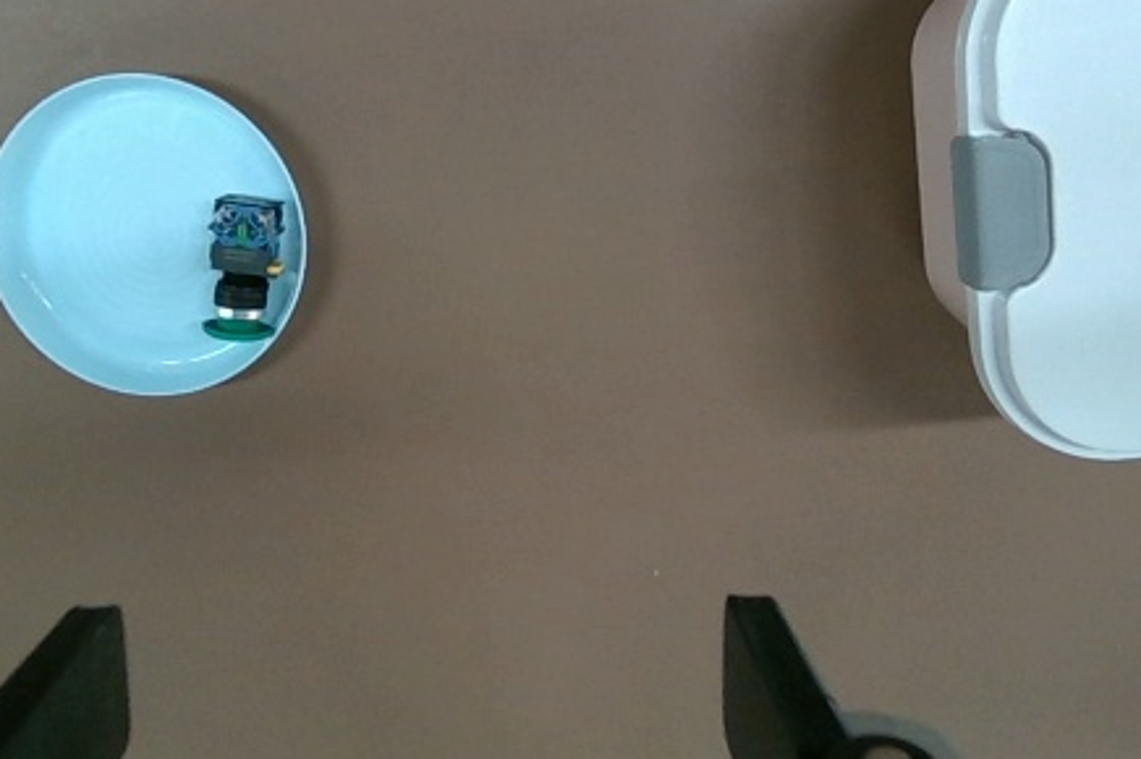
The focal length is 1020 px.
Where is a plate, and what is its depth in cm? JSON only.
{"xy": [105, 179], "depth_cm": 58.1}
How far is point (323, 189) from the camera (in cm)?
57.7
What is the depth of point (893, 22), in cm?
54.5
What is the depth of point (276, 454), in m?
0.61
